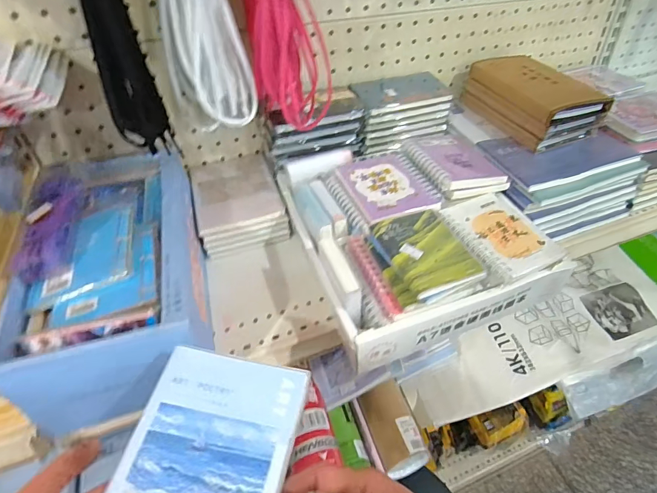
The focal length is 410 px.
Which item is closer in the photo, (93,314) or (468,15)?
(93,314)

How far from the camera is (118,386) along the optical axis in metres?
0.364

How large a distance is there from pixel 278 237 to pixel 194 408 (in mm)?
281

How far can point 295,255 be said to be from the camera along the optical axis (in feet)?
1.735

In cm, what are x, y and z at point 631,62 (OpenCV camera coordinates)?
(58.4, -35.4, 72.4)

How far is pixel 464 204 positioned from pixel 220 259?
302 millimetres

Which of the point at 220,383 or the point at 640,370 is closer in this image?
the point at 220,383

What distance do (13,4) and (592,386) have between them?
86.0 cm

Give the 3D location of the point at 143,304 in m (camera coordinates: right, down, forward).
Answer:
(-0.154, 0.049, 0.372)

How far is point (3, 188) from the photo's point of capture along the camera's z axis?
453 mm

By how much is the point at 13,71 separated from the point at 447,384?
608 mm

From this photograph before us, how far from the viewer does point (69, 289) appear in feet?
1.266

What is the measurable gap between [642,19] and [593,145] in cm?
35.6

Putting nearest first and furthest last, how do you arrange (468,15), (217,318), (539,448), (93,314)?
(93,314) < (217,318) < (468,15) < (539,448)

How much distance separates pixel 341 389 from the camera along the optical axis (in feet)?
1.843

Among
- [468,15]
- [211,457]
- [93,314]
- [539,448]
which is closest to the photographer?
[211,457]

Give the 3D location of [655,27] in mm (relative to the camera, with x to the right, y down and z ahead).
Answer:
(601, -403, 685)

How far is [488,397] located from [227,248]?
41.1 cm

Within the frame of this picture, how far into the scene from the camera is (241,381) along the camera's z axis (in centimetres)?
30.6

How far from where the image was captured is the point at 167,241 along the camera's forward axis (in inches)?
16.12

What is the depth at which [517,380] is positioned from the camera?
573 millimetres

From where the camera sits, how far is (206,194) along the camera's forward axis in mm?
552

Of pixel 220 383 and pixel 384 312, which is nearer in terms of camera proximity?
pixel 220 383
